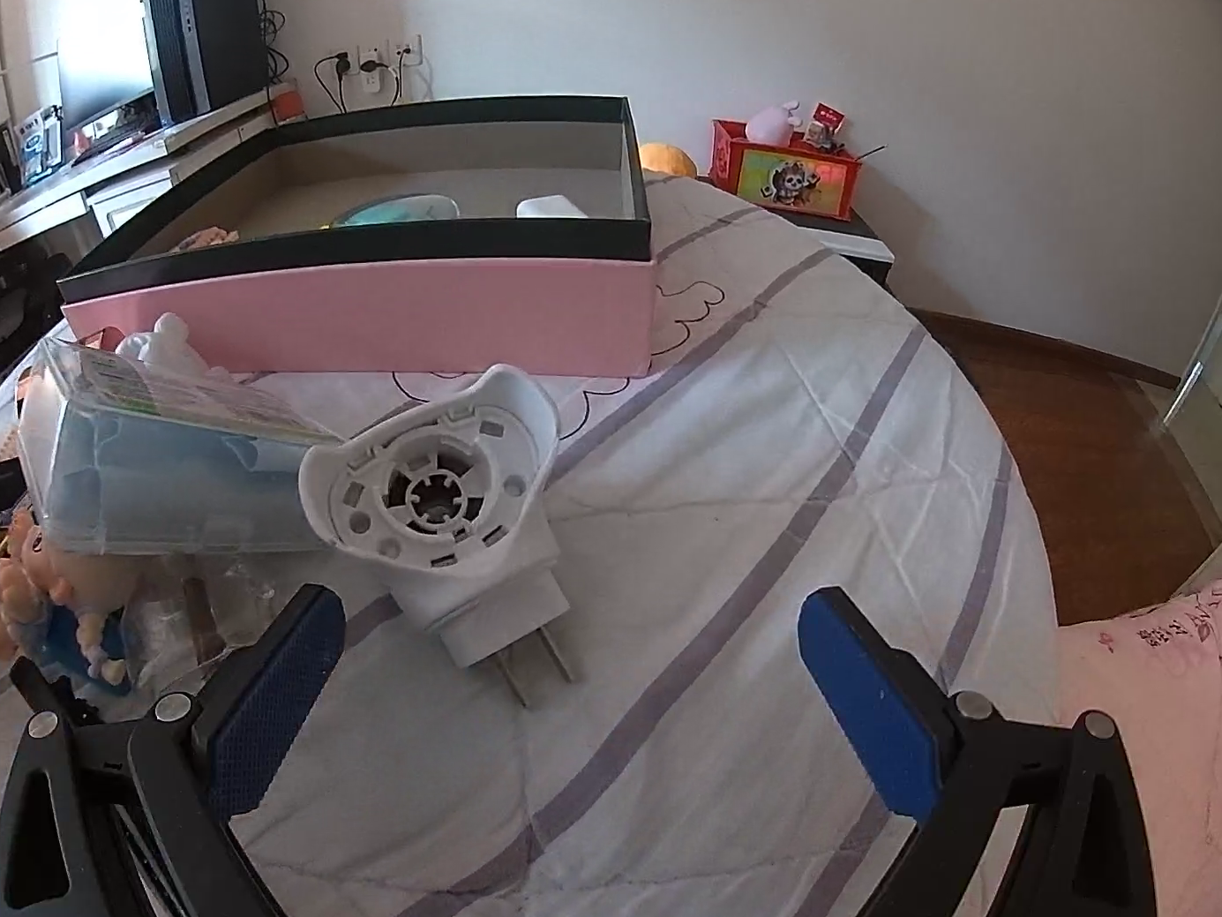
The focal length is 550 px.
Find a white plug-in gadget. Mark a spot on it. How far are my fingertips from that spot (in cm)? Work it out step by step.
Where the fingertips would meet: pixel (572, 587), depth ~ 12.9 cm
White plug-in gadget: pixel (433, 496), depth ~ 11.5 cm
Ahead = object depth - fingertip depth = 11.5 - 12.9 = -1.4 cm
Right of the fingertips ~ -3.0 cm
Down from the fingertips ~ -2.4 cm
Total distance = sqrt(ahead**2 + right**2 + down**2) = sqrt((-1.4)**2 + (-3.0)**2 + (-2.4)**2) = 4.1 cm
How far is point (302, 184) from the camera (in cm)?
35.3
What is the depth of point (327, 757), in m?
0.098
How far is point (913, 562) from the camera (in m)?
0.129
